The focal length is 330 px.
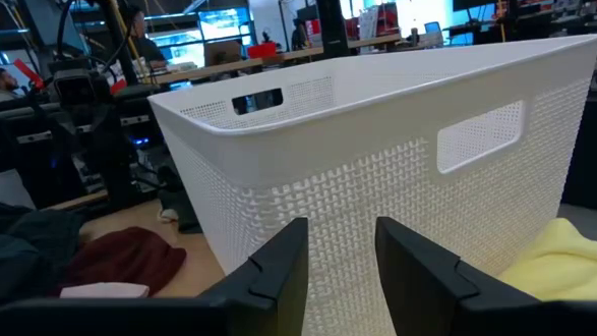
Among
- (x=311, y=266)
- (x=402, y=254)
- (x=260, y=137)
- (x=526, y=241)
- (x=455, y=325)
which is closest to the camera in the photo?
(x=455, y=325)

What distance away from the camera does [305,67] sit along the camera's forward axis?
0.518 meters

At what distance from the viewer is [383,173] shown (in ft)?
0.531

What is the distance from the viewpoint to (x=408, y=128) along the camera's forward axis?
0.521 feet

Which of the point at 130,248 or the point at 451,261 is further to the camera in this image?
the point at 130,248

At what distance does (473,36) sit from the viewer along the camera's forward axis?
242.2 cm

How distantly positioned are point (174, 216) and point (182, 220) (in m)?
0.040

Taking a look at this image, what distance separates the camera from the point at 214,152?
0.156 meters

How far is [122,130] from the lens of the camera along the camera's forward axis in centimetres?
52.1

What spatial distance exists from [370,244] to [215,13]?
5.320m

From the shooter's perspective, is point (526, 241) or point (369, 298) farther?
point (526, 241)

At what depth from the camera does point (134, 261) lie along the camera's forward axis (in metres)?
0.446

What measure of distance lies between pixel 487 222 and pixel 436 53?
213 millimetres

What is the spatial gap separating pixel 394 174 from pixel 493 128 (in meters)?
0.219

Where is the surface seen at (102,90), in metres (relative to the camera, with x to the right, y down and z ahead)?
(-0.302, -0.120, 0.518)

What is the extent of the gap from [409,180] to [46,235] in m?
0.583

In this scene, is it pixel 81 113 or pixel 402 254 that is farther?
pixel 81 113

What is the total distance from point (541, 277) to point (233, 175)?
0.620 ft

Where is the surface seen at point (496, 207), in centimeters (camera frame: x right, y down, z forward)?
(13.8, 2.7, 22.3)

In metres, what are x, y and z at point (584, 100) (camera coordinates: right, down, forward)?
(0.221, -0.052, 0.246)

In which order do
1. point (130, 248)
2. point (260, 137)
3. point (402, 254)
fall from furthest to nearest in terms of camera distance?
point (130, 248)
point (260, 137)
point (402, 254)

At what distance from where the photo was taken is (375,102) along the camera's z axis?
0.471 feet

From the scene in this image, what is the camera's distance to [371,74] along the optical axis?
1.498ft
